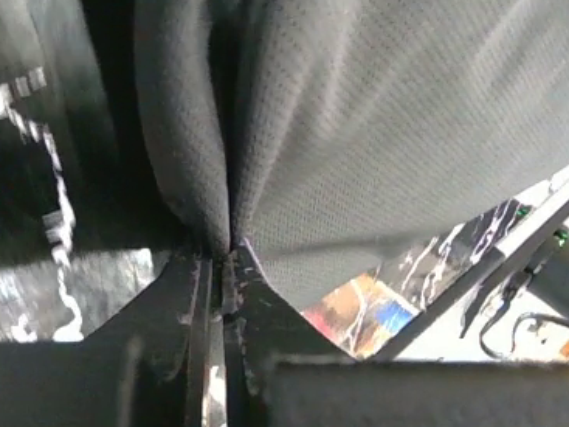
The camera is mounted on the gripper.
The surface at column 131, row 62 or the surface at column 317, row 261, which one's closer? surface at column 131, row 62
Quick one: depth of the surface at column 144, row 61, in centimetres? 9.9
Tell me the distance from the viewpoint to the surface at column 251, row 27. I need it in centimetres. 9.8
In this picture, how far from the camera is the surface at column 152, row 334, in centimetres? 8.4
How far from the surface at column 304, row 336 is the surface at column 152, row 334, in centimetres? 2.1
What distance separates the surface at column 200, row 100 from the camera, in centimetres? 10.5
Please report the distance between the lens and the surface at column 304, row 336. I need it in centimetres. 8.7
